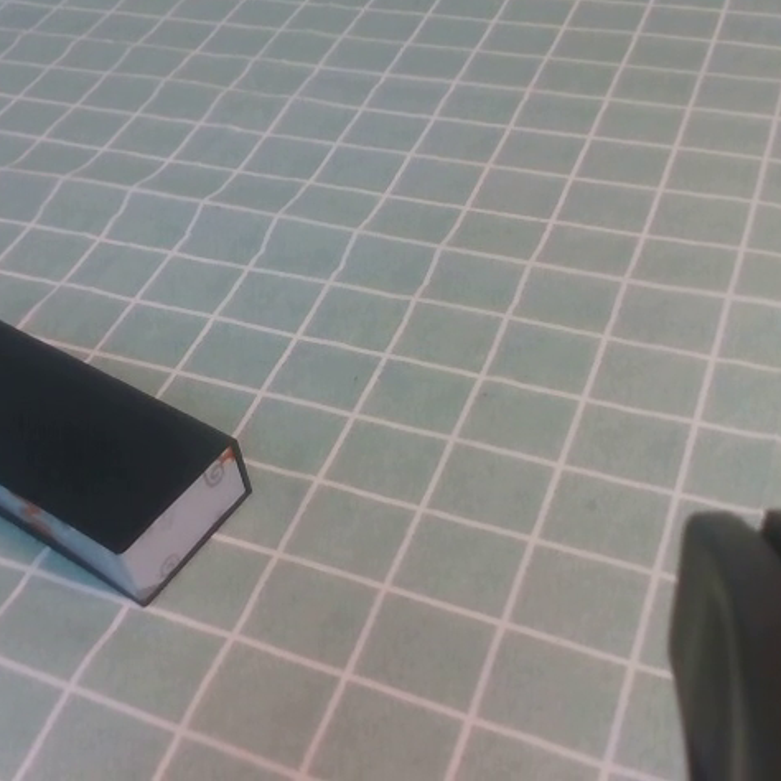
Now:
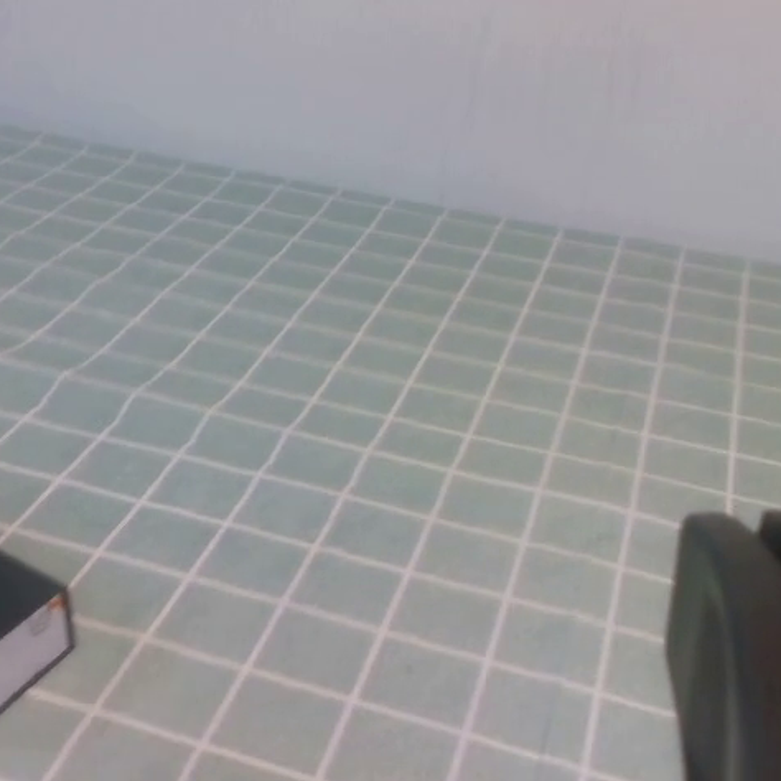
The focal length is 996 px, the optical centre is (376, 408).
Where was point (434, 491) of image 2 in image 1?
[607, 305]
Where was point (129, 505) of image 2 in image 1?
[286, 340]
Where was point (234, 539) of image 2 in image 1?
[396, 372]
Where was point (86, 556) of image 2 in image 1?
[250, 396]
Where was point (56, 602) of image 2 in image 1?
[228, 454]
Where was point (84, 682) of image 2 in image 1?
[265, 527]
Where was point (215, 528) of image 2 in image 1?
[374, 361]
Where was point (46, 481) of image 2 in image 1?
[202, 320]
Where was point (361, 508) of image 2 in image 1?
[528, 329]
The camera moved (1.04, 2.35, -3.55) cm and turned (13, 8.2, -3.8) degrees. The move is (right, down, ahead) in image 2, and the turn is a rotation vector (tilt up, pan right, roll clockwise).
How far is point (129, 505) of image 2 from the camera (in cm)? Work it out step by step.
In image 1: (286, 340)
Lens distortion: small
Corrected for the turn = (286, 340) rotated by (-13, -8.2, 3.8) degrees = (135, 558)
Disparity in y = 558 - 505 = 53 px
Pixels from centre = 558 - 408 = 150 px
Depth = (focal length * move down - pixels from centre * move ahead) / disparity = (996 * 2.35 - 150 * (-3.55)) / 53 = (2340.6 - (-532.5)) / 53 = 2873.1 / 53 = 54.2 cm
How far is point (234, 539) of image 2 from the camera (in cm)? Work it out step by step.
In image 1: (396, 372)
Lens distortion: small
Corrected for the turn = (396, 372) rotated by (-13, -8.2, 3.8) degrees = (246, 598)
Disparity in y = 598 - 539 = 59 px
Pixels from centre = 598 - 408 = 190 px
Depth = (focal length * move down - pixels from centre * move ahead) / disparity = (996 * 2.35 - 190 * (-3.55)) / 59 = (2340.6 - (-674.5)) / 59 = 3015.1 / 59 = 51.1 cm
